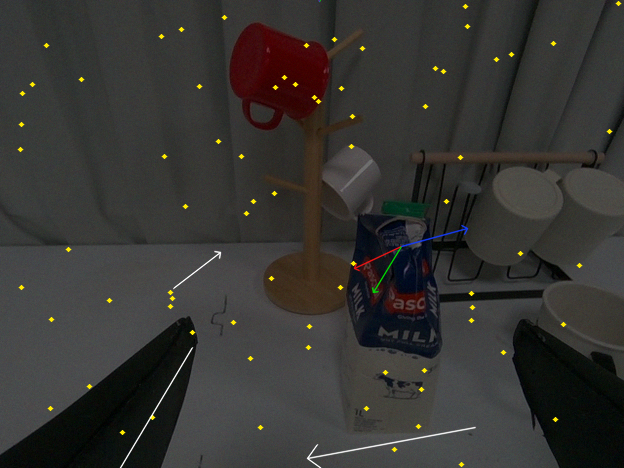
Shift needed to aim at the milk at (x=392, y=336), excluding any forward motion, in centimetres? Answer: Right: 4.8 cm, down: 12.5 cm.
